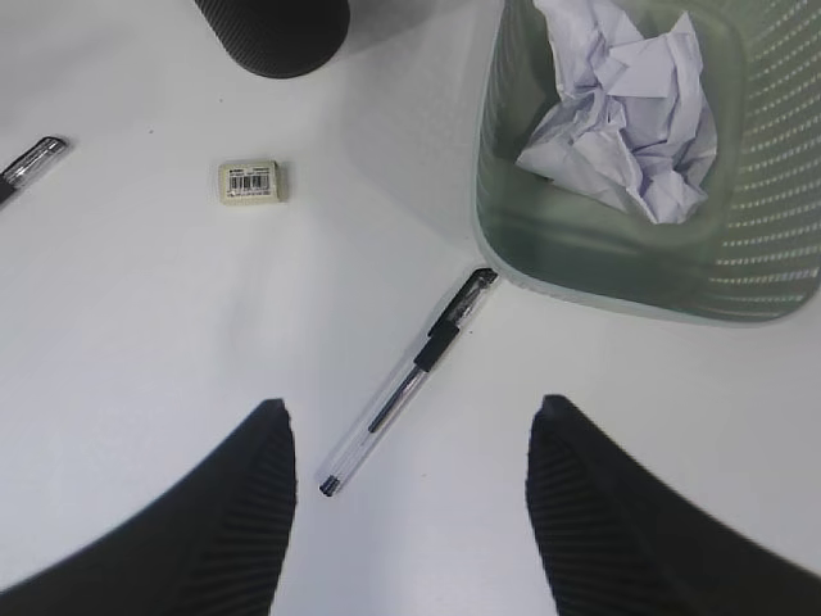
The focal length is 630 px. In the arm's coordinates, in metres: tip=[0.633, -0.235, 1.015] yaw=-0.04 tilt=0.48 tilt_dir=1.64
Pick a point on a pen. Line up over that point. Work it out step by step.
Pen: at (411, 379)
Going straight down, the gripper lands at: (423, 348)
Gap right in the image ≈ -0.006 m
Gap up in the image ≈ -0.017 m
Image right, in the arm's axes = (cos(yaw), sin(yaw)) = (cos(-0.04), sin(-0.04)) = (0.999, -0.040)
Image up, in the arm's axes = (-sin(yaw), cos(yaw)) = (0.040, 0.999)
Move = gap right × image right + gap up × image up = -0.006 × (0.999, -0.040) + (-0.017) × (0.040, 0.999) = (-0.007, -0.017) m
New position = tip + move = (0.633, -0.235) + (-0.007, -0.017) = (0.626, -0.252) m
Length of the move = √((-0.007)² + (-0.017)²) = 0.018 m
Already lined up (within 0.02 m)? 0.018 < 0.02, so yes
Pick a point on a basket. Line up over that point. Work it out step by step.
Basket: at (603, 263)
Going straight down, the gripper lands at: (423, 348)
Gap right in the image ≈ 0.100 m
Gap up in the image ≈ 0.046 m
Image right, in the arm's axes = (cos(yaw), sin(yaw)) = (cos(-0.04), sin(-0.04)) = (0.999, -0.040)
Image up, in the arm's axes = (-sin(yaw), cos(yaw)) = (0.040, 0.999)
Move = gap right × image right + gap up × image up = 0.100 × (0.999, -0.040) + 0.046 × (0.040, 0.999) = (0.102, 0.042) m
New position = tip + move = (0.633, -0.235) + (0.102, 0.042) = (0.735, -0.193) m
Length of the move = √(0.102² + 0.042²) = 0.110 m
Already lined up (within 0.02 m)? 0.110 ≥ 0.02, so no
